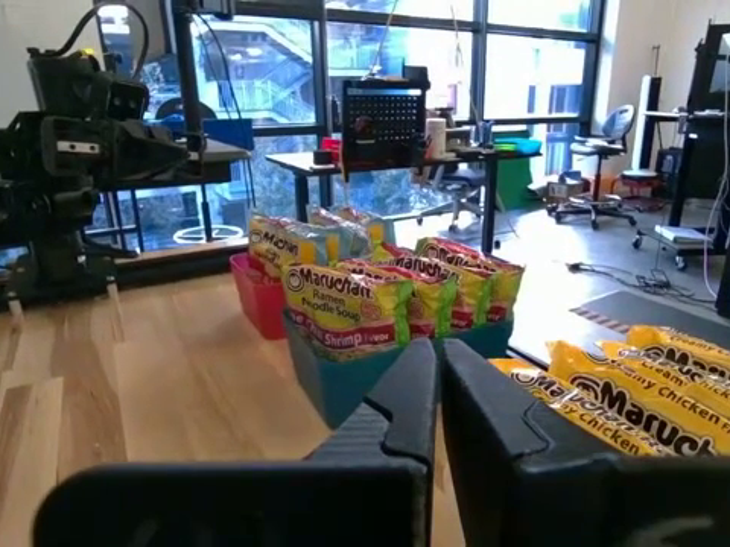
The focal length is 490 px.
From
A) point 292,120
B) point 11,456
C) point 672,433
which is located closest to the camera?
point 672,433

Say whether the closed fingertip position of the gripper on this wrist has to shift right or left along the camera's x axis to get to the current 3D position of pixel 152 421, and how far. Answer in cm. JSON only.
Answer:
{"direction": "left", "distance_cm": 19.0}

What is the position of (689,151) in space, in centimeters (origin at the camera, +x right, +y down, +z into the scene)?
(234.8, -88.6, 338.9)

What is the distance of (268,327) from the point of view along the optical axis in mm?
546

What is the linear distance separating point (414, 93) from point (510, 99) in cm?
267.3

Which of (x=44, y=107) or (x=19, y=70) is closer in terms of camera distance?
(x=44, y=107)

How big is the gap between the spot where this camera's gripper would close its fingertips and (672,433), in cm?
16.3

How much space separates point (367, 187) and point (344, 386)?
3897 millimetres

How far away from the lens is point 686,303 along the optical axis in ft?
8.834

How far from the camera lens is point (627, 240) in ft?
12.619

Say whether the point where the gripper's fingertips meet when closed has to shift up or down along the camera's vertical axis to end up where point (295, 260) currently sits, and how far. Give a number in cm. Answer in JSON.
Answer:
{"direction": "up", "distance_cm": 3.3}

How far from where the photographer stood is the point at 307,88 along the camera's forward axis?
3898mm

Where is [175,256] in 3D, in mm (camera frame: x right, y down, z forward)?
(-290, -27, 777)

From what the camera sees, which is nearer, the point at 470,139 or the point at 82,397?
the point at 82,397

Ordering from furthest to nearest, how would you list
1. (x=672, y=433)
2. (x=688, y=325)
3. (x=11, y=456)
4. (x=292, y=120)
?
1. (x=292, y=120)
2. (x=688, y=325)
3. (x=11, y=456)
4. (x=672, y=433)

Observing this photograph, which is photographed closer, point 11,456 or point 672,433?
point 672,433

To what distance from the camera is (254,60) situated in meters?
3.709

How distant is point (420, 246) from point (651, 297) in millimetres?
2820

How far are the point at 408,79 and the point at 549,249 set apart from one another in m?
1.889

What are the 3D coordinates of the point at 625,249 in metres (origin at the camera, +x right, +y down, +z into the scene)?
(1.998, -0.181, 3.632)

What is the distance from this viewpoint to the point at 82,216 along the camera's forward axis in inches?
25.55

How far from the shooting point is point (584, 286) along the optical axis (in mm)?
2963

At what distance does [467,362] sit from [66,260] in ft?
2.300

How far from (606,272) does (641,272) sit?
0.766ft

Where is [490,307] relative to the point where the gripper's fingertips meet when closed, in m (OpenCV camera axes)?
(0.089, 0.010, 0.302)

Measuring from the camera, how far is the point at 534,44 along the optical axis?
4.703m

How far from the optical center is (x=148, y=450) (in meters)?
0.378
